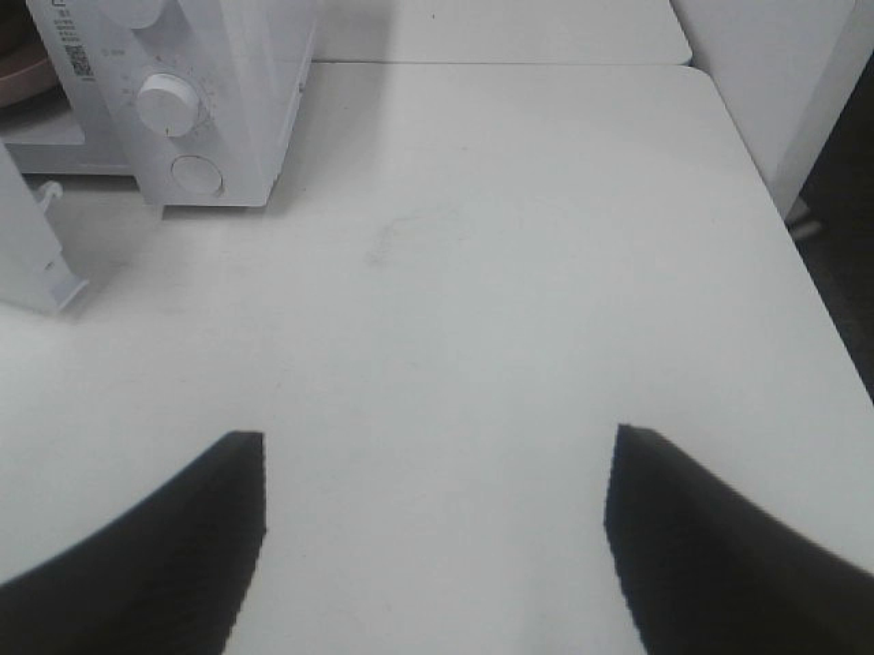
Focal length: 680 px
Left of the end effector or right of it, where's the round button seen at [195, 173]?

Easy: left.

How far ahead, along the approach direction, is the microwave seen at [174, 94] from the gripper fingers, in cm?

The microwave seen at [174, 94] is 35.9 centimeters ahead.

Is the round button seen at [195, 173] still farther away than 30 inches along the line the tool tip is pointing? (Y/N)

N

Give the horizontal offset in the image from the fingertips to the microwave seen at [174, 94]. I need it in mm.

I'd say 161 millimeters to the left.

